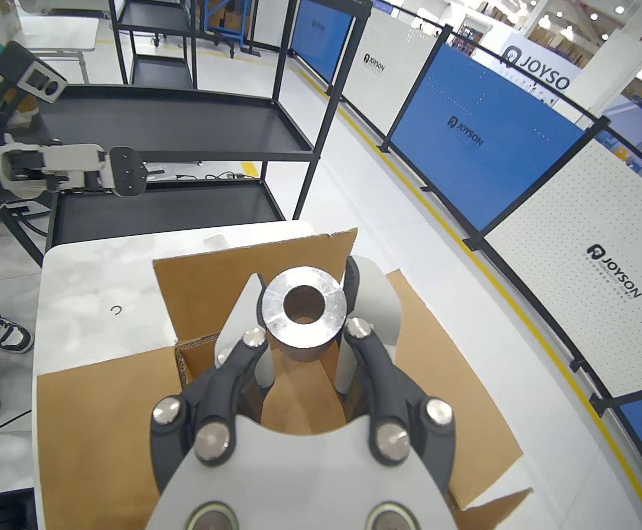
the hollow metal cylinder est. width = 4 cm
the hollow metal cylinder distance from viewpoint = 11 cm
